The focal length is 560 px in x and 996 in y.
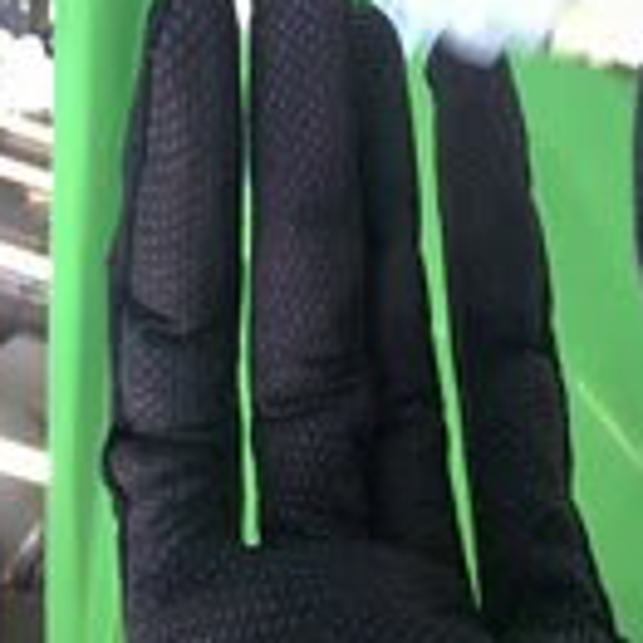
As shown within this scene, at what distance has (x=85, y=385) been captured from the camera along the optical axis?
135.6cm

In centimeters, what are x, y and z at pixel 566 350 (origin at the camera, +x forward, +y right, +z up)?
(126.7, 58.2, -4.0)

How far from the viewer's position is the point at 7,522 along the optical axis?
10.007ft

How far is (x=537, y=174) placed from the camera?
1205 millimetres

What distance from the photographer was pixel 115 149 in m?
1.279

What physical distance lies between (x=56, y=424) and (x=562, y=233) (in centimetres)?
120.5

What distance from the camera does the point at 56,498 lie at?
54.72 inches

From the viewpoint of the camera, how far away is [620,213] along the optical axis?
1214mm

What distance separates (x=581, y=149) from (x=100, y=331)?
113.3cm

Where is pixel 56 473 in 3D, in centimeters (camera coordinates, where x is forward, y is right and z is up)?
(138.4, -62.1, -19.9)

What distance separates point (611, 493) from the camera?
1309 millimetres

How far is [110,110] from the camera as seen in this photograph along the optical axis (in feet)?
4.132

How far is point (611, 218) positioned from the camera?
3.989 ft

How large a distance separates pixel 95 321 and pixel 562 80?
110.9 centimetres

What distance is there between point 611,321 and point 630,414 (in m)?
0.142

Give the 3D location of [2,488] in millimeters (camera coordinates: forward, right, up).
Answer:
(3035, -1628, -476)
